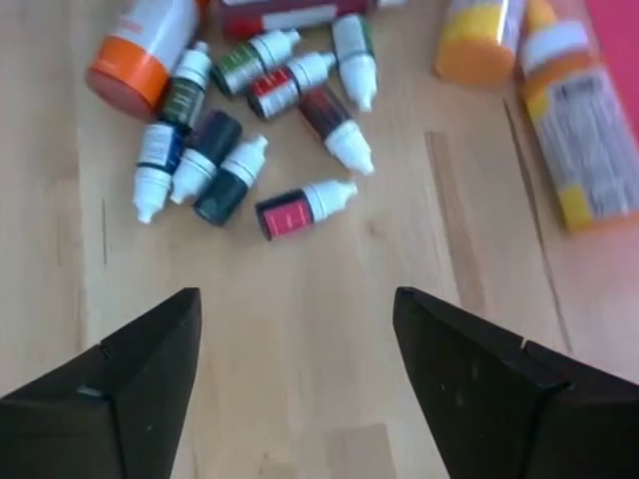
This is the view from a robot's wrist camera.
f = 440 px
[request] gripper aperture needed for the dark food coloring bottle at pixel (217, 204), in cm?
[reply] 1.6 cm
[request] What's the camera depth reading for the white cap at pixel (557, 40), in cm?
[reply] 19.8 cm
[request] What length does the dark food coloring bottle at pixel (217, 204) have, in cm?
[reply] 4.9 cm
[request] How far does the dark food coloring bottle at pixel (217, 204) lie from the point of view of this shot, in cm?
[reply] 19.9 cm
